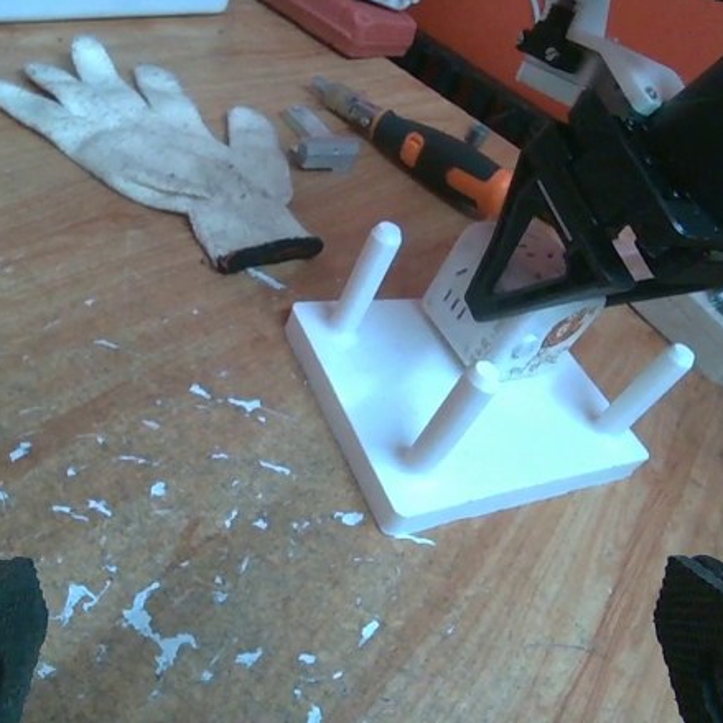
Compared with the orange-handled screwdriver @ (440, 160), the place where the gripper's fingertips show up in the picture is lower.
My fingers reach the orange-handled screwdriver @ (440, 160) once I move 6 centimeters right, 0 centimeters up and 41 centimeters forward.
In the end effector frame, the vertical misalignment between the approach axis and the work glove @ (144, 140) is 3 centimeters up.
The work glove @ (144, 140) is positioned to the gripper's left.
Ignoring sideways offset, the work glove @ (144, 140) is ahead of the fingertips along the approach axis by 32 centimeters.
